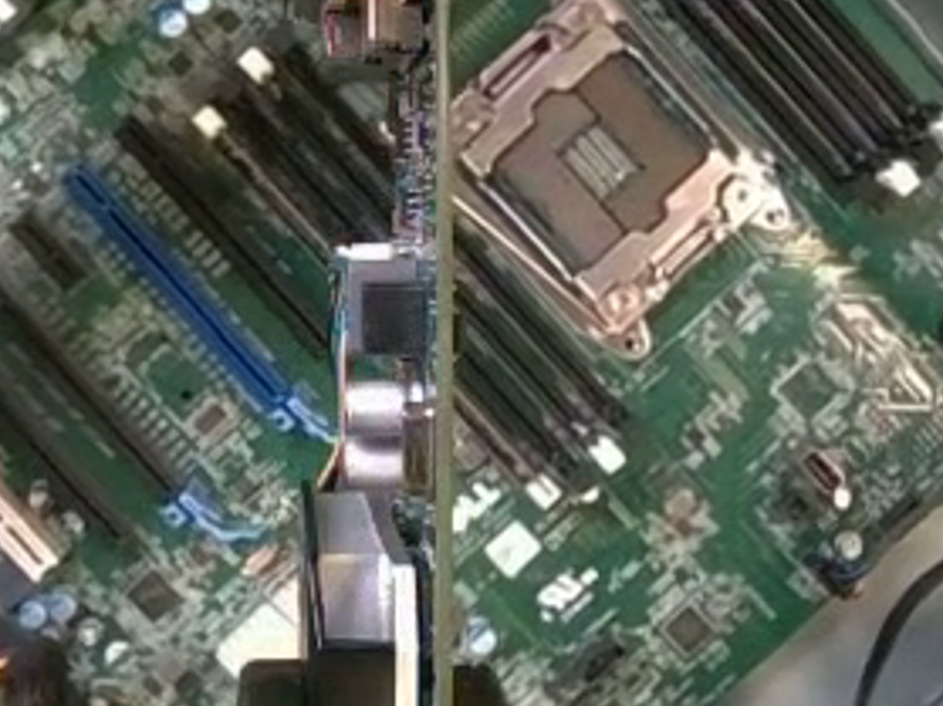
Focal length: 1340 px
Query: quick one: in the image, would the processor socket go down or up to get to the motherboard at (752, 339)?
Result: down
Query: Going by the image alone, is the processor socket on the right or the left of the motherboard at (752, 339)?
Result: left
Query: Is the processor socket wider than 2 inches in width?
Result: yes
